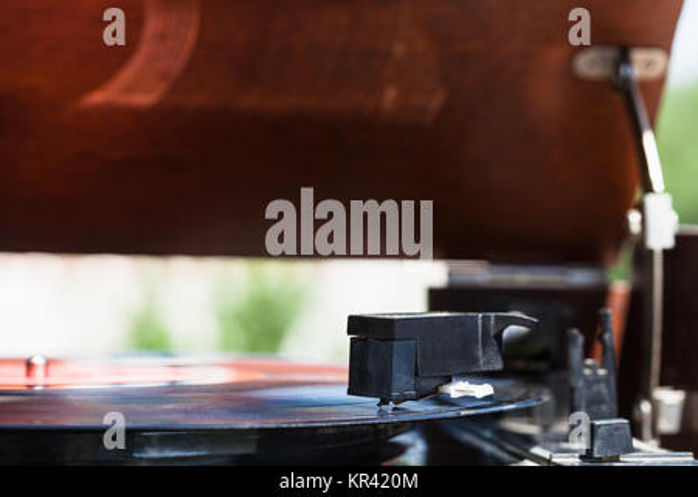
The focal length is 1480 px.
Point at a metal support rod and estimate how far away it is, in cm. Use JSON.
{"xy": [650, 255], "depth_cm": 55.5}
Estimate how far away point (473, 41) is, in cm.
55.5
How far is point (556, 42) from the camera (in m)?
0.557
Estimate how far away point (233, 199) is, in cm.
59.0
